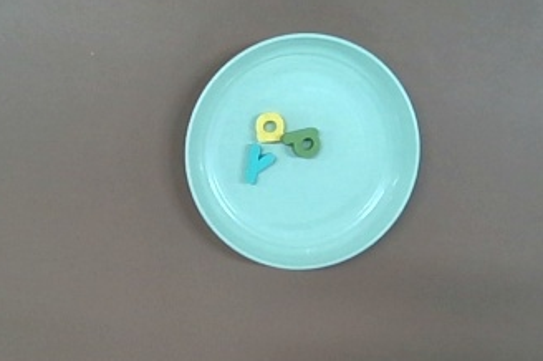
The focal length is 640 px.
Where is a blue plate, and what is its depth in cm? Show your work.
Location: (312, 212)
Edge pixels: (218, 235), (386, 68)
Span in the image = √((386 − 218)² + (235 − 68)²) = 237 px
Physical span ≈ 19.8 cm
Depth = focal length × physical span / span in the image = 640 × 19.8 / 237 = 53.5 cm
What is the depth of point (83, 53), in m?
0.545
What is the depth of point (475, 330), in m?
0.605
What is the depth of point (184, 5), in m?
0.538
